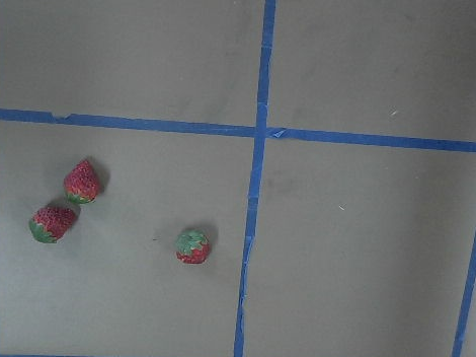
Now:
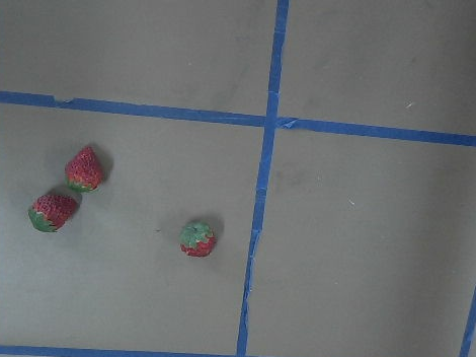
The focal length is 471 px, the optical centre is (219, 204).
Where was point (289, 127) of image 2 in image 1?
[278, 136]
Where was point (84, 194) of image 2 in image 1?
[82, 205]
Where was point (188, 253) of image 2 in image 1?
[184, 260]
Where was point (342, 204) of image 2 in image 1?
[332, 210]
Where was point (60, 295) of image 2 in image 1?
[60, 304]
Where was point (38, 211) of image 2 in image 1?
[39, 223]
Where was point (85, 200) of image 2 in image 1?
[83, 211]
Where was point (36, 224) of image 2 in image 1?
[37, 236]
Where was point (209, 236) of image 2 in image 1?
[203, 244]
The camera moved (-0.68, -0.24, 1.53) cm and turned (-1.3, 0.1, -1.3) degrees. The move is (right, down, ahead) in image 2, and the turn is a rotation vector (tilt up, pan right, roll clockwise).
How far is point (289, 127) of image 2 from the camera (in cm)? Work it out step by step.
Match in image 1: (278, 136)
Lens distortion: small
With the camera's turn undone = (278, 136) rotated by (1.3, -0.1, 1.3) degrees = (279, 126)
Parallax in x = 279 − 289 = -10 px
Pixels from centre = 279 − 219 = 60 px
Depth = (focal length × move right − pixels from centre × move ahead) / parallax = (471 × (-0.68) − 60 × 1.53) / (-10) = (-320.28 − 91.8) / (-10) = -412.08 / (-10) = 41.2 cm
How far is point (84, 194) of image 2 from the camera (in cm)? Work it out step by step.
Match in image 1: (82, 205)
Lens distortion: small
With the camera's turn undone = (82, 205) rotated by (1.3, -0.1, 1.3) degrees = (81, 191)
Parallax in x = 81 − 84 = -3 px, too small to triangulate
Estimated depth ≈ 42.1 cm
